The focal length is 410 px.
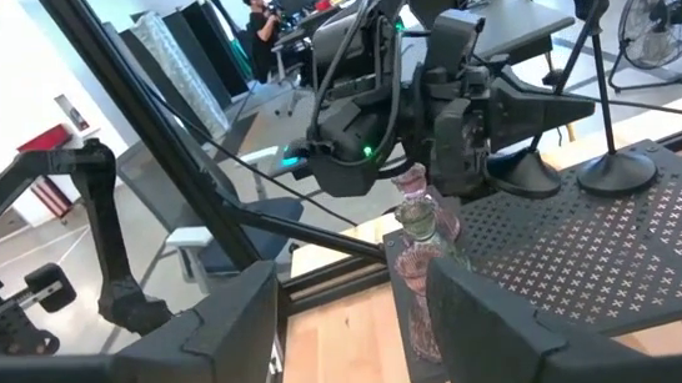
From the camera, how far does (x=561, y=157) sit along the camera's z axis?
0.730 meters

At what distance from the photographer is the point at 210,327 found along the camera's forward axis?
0.064 m

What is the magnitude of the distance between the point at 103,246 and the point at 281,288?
30.2 cm

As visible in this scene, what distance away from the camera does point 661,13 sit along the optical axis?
2.165 meters

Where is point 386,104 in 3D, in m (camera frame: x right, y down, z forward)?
(0.040, -0.079, 0.371)

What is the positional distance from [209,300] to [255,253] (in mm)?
565

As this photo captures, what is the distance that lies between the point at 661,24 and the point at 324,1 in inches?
94.05

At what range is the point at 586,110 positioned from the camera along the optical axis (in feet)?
1.081

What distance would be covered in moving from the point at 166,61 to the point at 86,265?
265.8cm

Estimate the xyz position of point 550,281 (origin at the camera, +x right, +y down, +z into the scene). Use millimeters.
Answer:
(188, 81, 371)

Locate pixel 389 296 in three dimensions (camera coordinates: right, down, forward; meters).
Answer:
(0.073, 0.163, 0.625)

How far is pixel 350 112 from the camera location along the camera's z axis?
0.363 m

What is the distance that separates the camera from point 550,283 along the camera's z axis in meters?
0.370

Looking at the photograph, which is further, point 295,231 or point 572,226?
point 295,231

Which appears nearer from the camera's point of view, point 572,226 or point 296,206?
point 572,226

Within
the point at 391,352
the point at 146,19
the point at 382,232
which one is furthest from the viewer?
the point at 146,19

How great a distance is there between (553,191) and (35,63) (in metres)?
5.642

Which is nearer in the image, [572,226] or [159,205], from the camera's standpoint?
[572,226]

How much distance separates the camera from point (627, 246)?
1.221 feet

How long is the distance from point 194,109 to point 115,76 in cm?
518.4

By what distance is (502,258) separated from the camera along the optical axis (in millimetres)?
416

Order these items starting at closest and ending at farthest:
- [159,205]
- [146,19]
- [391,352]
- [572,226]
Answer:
[572,226]
[391,352]
[159,205]
[146,19]

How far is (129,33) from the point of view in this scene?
468.9cm
